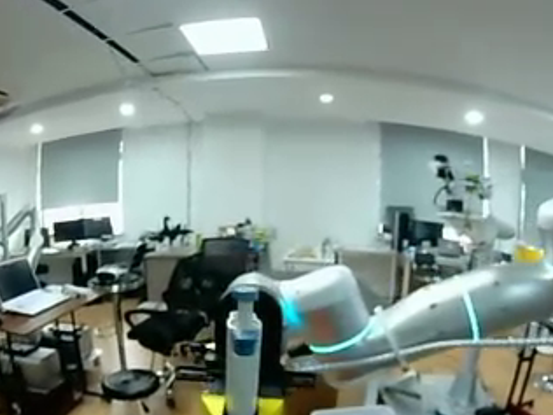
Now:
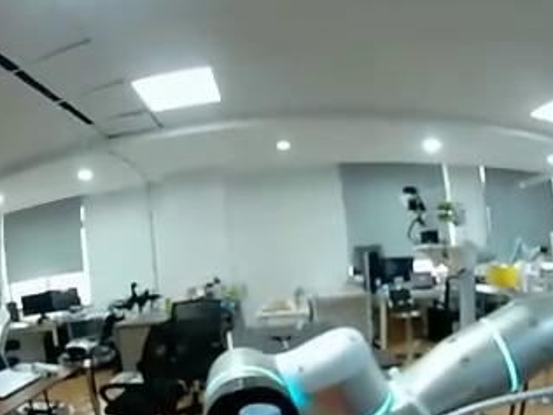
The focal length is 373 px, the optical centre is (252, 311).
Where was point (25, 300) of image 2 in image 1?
[57, 226]
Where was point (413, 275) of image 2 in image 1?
[442, 242]
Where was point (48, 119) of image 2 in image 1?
[93, 56]
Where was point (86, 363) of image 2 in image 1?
[114, 288]
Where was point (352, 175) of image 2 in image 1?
[393, 136]
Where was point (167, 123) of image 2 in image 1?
[212, 66]
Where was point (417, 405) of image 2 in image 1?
[388, 337]
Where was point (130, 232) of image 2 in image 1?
[167, 166]
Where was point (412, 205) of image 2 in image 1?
[441, 173]
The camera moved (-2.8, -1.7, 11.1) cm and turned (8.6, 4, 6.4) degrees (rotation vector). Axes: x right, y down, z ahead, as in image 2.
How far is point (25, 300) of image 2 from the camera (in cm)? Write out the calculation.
In image 1: (57, 226)
Lens distortion: too large to triangulate
Depth: about 492.6 cm
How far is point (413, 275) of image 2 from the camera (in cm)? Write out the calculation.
In image 1: (442, 242)
Lens distortion: too large to triangulate
Depth: about 486.2 cm
